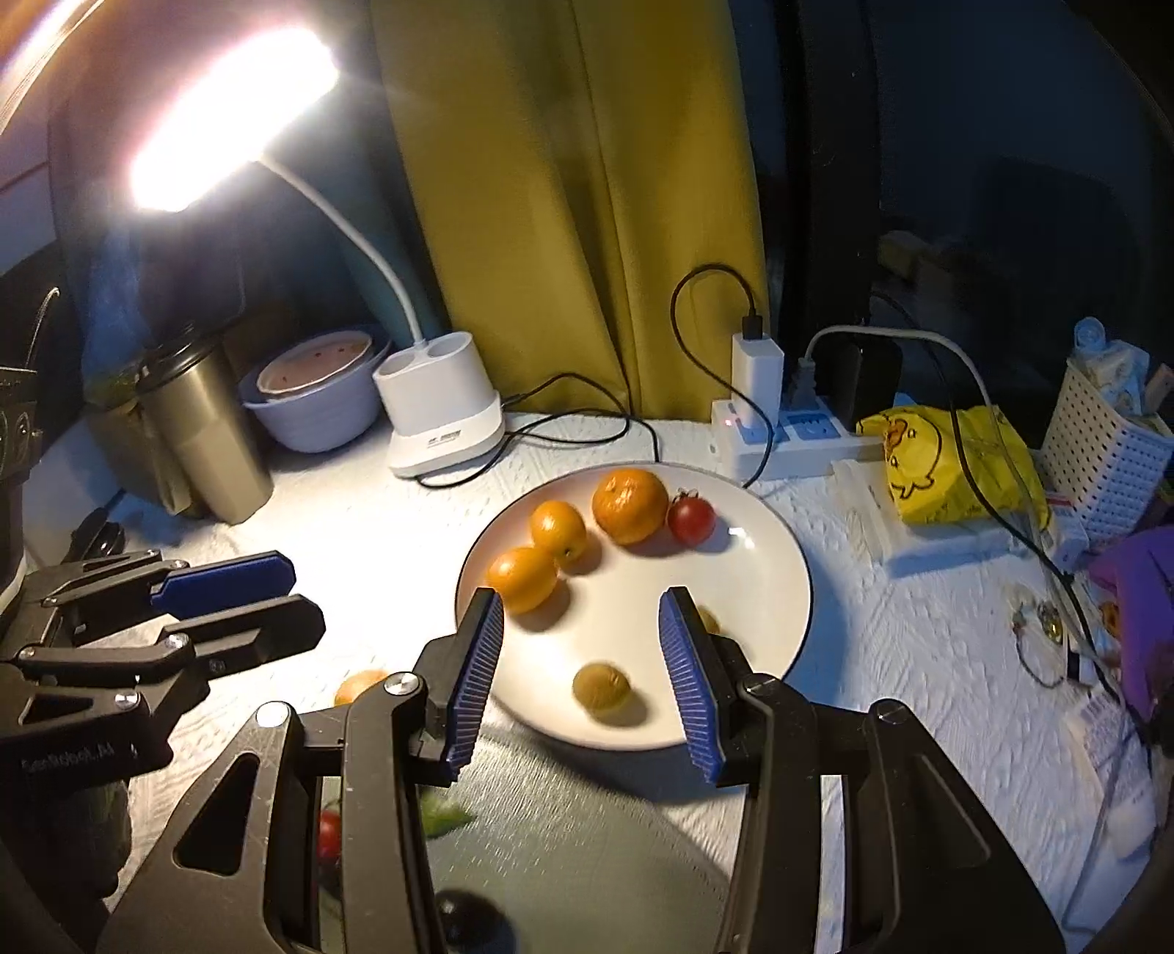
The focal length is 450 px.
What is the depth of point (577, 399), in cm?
40.6
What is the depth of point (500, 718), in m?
0.193
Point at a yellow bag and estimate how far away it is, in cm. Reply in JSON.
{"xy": [946, 463], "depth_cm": 19.9}
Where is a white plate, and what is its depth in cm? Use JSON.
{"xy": [734, 586], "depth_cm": 23.1}
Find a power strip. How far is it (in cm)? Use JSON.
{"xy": [784, 432], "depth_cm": 29.9}
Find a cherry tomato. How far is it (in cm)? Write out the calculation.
Position in the image: (691, 517)
Opposite edges: (670, 502), (710, 537)
Span in the image = √((710 − 670)² + (537 − 502)²) = 53 px
Physical span ≈ 3.0 cm
Depth = focal length × physical span ÷ span in the image = 450 × 3.0 ÷ 53 = 25.5 cm
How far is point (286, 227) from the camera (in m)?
0.357
